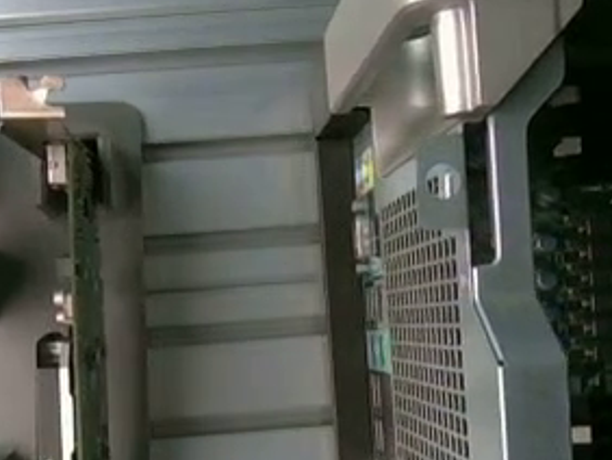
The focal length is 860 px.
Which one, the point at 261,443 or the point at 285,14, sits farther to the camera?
the point at 285,14

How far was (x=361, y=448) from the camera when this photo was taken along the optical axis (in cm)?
35.2

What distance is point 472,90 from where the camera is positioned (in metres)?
0.221

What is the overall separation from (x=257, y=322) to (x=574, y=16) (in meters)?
0.191

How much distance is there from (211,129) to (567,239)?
15.6cm

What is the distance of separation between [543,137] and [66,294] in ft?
0.674

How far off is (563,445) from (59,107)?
163mm

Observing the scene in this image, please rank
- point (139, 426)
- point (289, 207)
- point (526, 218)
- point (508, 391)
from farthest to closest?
1. point (289, 207)
2. point (139, 426)
3. point (526, 218)
4. point (508, 391)

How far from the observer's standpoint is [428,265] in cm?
26.4

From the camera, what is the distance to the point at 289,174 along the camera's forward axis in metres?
0.377

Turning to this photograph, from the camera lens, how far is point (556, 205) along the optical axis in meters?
0.370

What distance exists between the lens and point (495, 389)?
0.690ft

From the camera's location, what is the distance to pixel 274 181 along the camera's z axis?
37.6 centimetres

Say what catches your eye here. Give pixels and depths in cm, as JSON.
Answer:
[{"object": "gpu", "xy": [72, 382], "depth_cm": 27.7}]

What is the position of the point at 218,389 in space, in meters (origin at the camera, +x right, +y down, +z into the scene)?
(-0.038, 0.069, 0.363)

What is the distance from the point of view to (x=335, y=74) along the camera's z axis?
313 mm

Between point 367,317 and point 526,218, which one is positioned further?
point 367,317

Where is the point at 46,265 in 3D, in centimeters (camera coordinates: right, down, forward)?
(-11.0, 1.5, 35.5)
